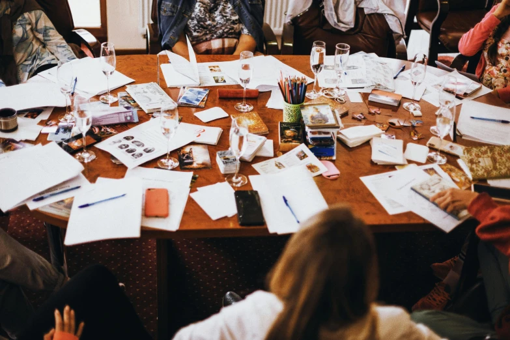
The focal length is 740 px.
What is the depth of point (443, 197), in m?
2.230
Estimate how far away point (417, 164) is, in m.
2.428
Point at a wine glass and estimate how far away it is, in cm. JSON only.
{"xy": [238, 150], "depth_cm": 224.7}
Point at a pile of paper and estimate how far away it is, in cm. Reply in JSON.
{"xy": [292, 196], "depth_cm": 224.6}
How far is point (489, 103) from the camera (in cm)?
281.2
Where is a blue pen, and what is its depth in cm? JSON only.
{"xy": [55, 193], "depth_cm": 217.8}
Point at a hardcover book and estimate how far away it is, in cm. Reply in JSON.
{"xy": [253, 122], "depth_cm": 257.8}
